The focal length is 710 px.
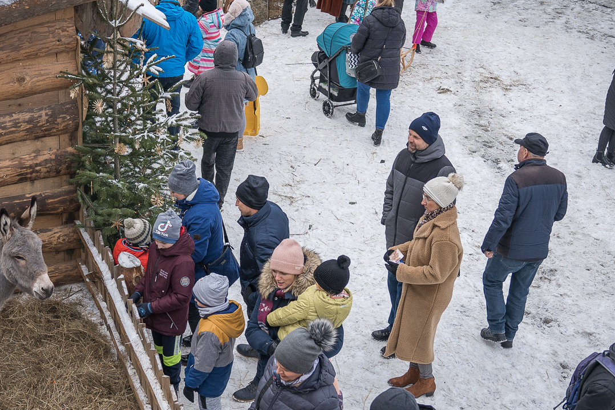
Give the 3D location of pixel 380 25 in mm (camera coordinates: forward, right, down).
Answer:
(10163, 975, -2452)

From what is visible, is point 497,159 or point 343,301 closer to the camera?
point 343,301

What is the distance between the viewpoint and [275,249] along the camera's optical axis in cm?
588

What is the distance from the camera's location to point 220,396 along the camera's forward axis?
564cm

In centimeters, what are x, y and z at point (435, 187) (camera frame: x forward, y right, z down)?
(609, 105, -13)

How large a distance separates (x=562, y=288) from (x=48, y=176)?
5827 mm

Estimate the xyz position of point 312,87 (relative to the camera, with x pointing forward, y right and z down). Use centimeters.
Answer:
(1161, 5, -187)

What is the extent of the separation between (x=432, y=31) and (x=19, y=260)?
1006 cm

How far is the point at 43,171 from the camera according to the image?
7.00m

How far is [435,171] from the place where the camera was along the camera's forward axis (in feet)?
22.4

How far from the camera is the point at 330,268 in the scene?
5.17 metres

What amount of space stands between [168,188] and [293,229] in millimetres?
2263

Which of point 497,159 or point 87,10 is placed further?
point 497,159

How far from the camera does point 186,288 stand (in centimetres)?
571

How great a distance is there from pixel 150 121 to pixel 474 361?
4.20 m

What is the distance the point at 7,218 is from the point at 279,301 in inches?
89.9

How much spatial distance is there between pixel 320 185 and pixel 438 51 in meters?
5.42

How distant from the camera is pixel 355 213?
30.1 ft

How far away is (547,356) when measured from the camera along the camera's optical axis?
7.36 metres

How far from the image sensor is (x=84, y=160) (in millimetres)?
6979

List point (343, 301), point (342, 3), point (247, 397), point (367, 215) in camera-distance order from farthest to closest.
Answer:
1. point (342, 3)
2. point (367, 215)
3. point (247, 397)
4. point (343, 301)

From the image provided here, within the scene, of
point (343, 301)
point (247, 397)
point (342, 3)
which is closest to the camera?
point (343, 301)

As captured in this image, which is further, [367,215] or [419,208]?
[367,215]
